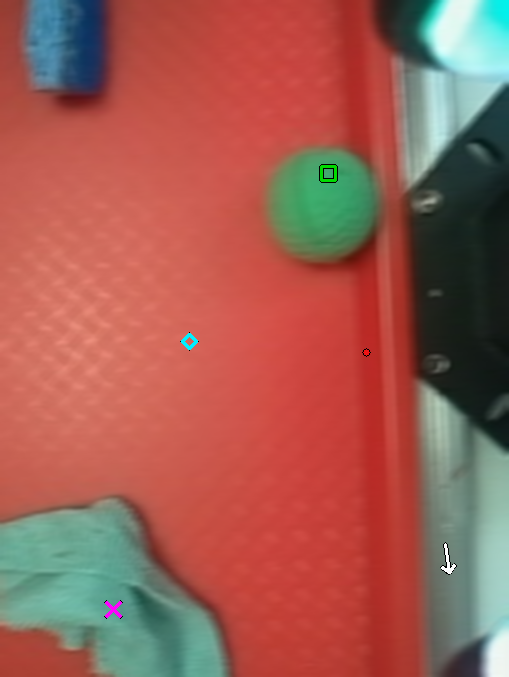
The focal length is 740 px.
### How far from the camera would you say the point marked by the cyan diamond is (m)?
roughly 0.289 meters

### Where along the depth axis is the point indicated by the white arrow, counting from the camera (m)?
roughly 0.295 meters

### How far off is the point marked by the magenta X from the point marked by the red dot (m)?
roughly 0.132 meters

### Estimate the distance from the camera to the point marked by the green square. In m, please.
roughly 0.265 meters

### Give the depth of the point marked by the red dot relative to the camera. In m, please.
roughly 0.283 meters

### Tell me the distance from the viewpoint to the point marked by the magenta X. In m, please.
roughly 0.263 meters

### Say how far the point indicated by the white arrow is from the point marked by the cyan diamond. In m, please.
roughly 0.138 meters

